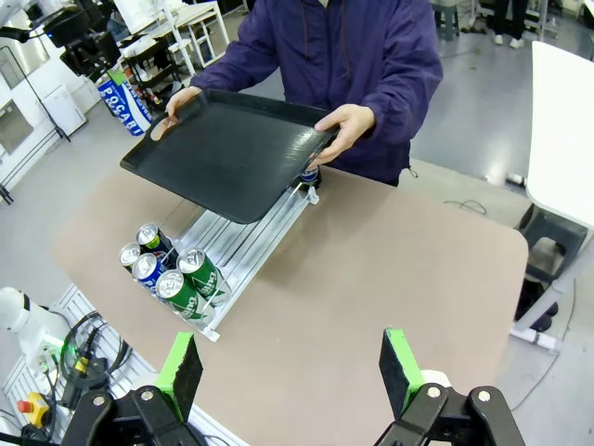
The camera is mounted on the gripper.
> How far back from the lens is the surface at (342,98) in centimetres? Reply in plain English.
Around 73.6 centimeters.
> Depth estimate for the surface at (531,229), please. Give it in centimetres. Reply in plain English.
It's roughly 121.9 centimeters from the lens.
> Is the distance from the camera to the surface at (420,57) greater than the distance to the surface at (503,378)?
no
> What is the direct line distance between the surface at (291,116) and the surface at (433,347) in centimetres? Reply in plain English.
Close to 50.0 centimeters.
